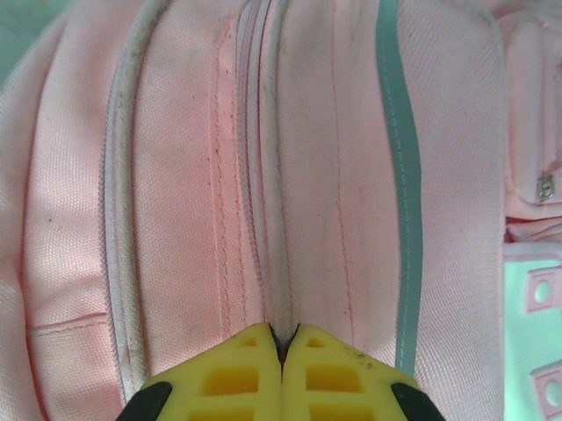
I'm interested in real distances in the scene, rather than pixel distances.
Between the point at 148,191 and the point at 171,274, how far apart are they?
27 millimetres

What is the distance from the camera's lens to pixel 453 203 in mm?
118

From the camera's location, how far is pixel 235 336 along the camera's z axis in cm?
8.3

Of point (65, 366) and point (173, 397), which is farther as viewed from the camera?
point (65, 366)

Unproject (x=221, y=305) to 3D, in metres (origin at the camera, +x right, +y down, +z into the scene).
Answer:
(-0.018, 0.028, 0.107)

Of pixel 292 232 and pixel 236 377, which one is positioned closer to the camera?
pixel 236 377

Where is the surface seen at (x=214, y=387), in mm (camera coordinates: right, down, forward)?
(-14, 35, 70)

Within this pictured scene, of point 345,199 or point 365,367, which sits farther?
point 345,199

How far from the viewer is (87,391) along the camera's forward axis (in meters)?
0.112

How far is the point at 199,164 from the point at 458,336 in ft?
0.339

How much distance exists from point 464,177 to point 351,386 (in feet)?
0.287

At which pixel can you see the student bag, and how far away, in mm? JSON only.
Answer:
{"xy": [194, 175], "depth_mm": 108}

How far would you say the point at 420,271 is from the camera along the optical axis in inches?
4.45

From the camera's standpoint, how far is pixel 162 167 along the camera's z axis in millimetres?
107

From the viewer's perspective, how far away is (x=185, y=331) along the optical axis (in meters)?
0.106

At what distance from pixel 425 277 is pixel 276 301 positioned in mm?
53

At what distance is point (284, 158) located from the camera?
0.099 metres

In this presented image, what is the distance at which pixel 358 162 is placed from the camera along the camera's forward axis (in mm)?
113
